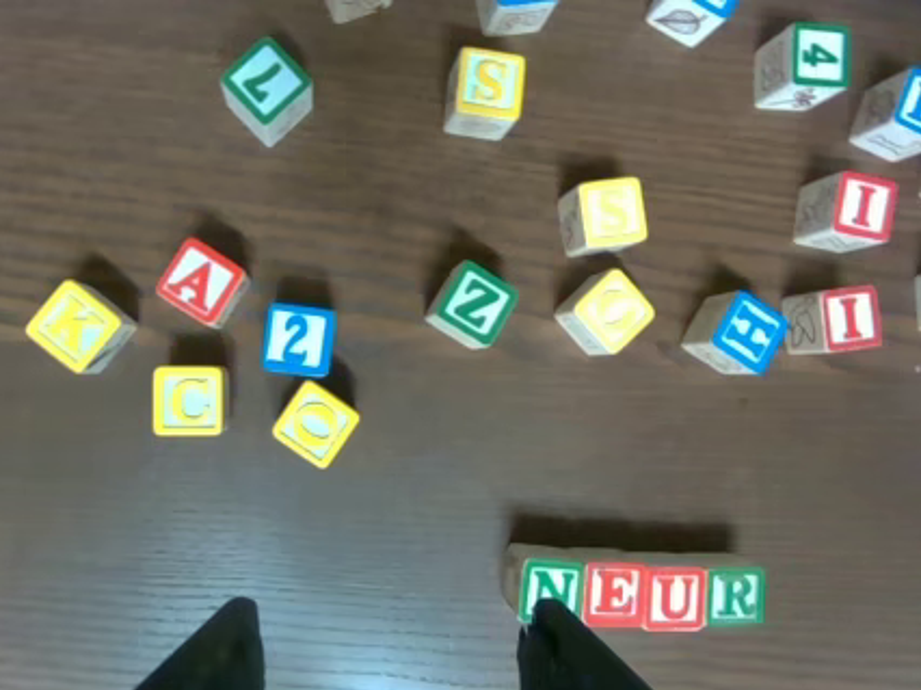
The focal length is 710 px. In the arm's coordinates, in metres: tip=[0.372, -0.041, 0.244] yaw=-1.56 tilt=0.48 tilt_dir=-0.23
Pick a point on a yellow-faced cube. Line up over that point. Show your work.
Yellow-faced cube: pixel (316, 425)
Where the gripper would land: (323, 469)
Offset right in the image ≈ -0.003 m
Offset up in the image ≈ 0.020 m
Image right, in the arm's axes = (cos(yaw), sin(yaw)) = (cos(-1.56), sin(-1.56)) = (0.011, -1.000)
Image up, in the arm's axes = (-sin(yaw), cos(yaw)) = (1.000, 0.011)
Move = offset right * image right + offset up * image up = -0.003 * (0.011, -1.000) + 0.020 * (1.000, 0.011) = (0.020, 0.003) m
Goal = tip + move = (0.372, -0.041) + (0.020, 0.003) = (0.392, -0.038) m
Length of the move = sqrt(0.020^2 + 0.003^2) = 0.02022 m
Lined up before the move (within 0.02 m)? 0.02022 >= 0.02, so no
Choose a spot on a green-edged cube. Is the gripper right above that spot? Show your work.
Green-edged cube: pixel (474, 303)
Where the gripper would land: (323, 469)
Offset right in the image ≈ 0.068 m
Offset up in the image ≈ 0.074 m
Image right, in the arm's axes = (cos(yaw), sin(yaw)) = (cos(-1.56), sin(-1.56)) = (0.011, -1.000)
Image up, in the arm's axes = (-sin(yaw), cos(yaw)) = (1.000, 0.011)
Move = offset right * image right + offset up * image up = 0.068 * (0.011, -1.000) + 0.074 * (1.000, 0.011) = (0.075, -0.067) m
Goal = tip + move = (0.372, -0.041) + (0.075, -0.067) = (0.447, -0.108) m
Length of the move = sqrt(0.075^2 + (-0.067)^2) = 0.101 m
Lined up (within 0.02 m)? 0.101 >= 0.02, so no
